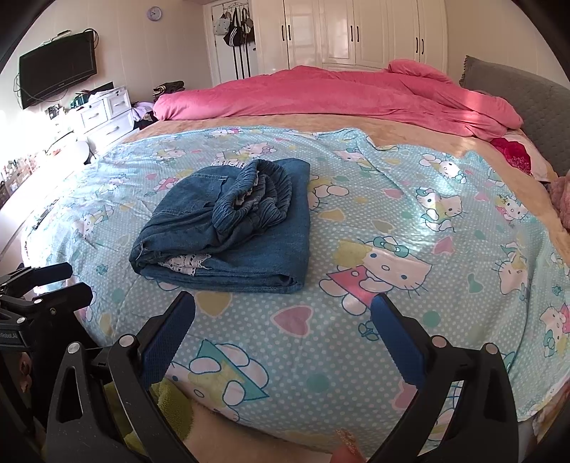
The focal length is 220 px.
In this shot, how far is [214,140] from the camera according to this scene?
0.523 m

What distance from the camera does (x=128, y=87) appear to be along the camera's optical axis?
1400 mm

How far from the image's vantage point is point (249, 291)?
0.630ft

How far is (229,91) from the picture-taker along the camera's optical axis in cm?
73.2

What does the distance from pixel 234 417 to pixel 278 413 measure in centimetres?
4.2

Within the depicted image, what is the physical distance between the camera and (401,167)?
0.361 meters

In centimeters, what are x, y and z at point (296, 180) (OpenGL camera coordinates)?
(1.7, 7.1, -28.4)

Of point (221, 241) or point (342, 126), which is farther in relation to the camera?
point (342, 126)

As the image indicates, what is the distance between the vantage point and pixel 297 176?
11.42 inches

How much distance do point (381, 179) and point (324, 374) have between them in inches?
12.35

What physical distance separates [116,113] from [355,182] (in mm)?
1858

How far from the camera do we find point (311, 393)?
0.129 metres

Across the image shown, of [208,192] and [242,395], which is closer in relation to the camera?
[242,395]

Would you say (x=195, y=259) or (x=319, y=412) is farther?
(x=195, y=259)

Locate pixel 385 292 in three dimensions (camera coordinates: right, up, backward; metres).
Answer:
(0.091, -0.052, -0.175)

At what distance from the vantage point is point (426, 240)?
22.0 centimetres

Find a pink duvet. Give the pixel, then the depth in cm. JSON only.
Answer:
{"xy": [338, 96], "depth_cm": 66.0}

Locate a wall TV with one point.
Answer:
(56,78)

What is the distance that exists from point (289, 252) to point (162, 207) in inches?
6.46
